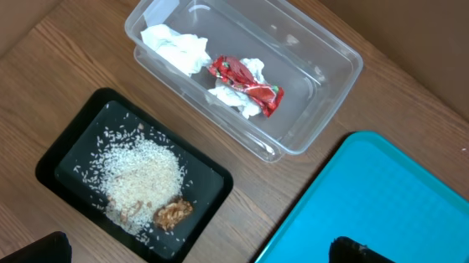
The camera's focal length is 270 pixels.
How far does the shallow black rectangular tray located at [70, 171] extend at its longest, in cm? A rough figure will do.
It comes to about 28 centimeters.
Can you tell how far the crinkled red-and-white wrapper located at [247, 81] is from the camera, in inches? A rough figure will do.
Depth: 17 inches.
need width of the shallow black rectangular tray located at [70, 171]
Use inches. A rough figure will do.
That'd be about 8 inches.
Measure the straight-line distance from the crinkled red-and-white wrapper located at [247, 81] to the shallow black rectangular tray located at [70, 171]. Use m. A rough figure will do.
Around 0.33 meters, point to point.
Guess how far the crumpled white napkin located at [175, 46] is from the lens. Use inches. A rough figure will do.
I'd estimate 18 inches.
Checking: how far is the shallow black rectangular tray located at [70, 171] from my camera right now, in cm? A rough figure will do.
That's 46 centimeters.
